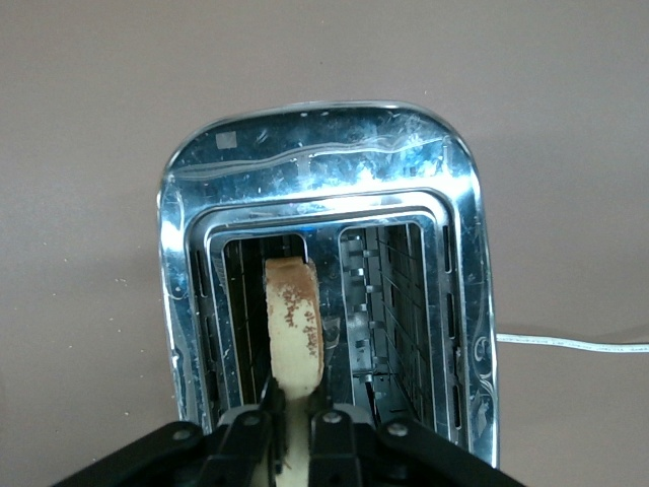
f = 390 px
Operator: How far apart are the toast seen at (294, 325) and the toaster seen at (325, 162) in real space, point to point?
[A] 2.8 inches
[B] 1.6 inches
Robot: A
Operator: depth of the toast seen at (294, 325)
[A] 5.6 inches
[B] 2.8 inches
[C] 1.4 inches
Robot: A
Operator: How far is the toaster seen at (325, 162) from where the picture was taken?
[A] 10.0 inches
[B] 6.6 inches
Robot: B
